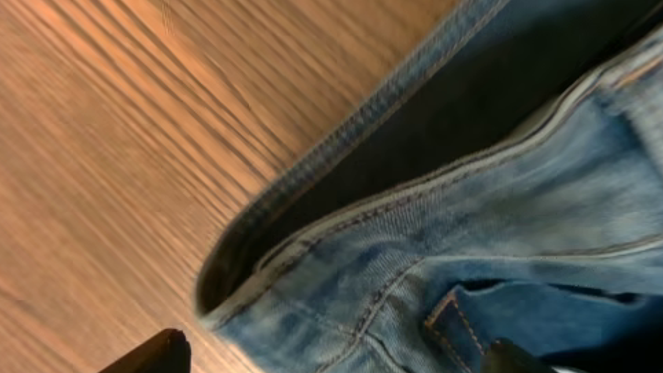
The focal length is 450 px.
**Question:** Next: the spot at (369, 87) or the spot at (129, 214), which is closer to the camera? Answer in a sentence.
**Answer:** When the spot at (369, 87) and the spot at (129, 214) are compared by distance to the camera, the closer is the spot at (369, 87).

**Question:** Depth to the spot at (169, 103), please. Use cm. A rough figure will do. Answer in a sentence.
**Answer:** The range from the camera to the spot at (169, 103) is 18 centimetres.

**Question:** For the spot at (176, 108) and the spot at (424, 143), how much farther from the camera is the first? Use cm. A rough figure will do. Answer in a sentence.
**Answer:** Depth-wise, the spot at (176, 108) exceeds the spot at (424, 143) by 3 centimetres.

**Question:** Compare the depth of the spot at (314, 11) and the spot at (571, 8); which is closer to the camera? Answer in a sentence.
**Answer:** From the camera's viewpoint, the closer of the spot at (314, 11) and the spot at (571, 8) is the spot at (571, 8).

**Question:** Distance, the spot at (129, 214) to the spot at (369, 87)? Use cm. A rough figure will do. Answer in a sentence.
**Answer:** The Euclidean distance from the spot at (129, 214) to the spot at (369, 87) measures 12 centimetres.

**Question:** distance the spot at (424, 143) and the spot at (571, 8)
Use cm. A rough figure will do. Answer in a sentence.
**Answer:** The vector from the spot at (424, 143) to the spot at (571, 8) has a length of 6 centimetres.

